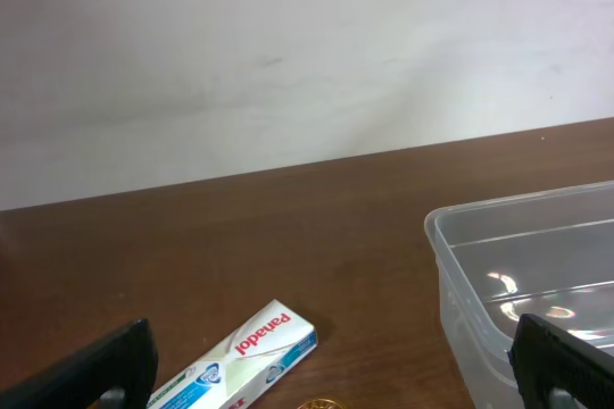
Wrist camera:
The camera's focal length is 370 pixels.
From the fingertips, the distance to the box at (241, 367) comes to 19.0 centimeters.
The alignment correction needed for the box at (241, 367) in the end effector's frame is 6.7 centimeters left and 14.1 centimeters down.
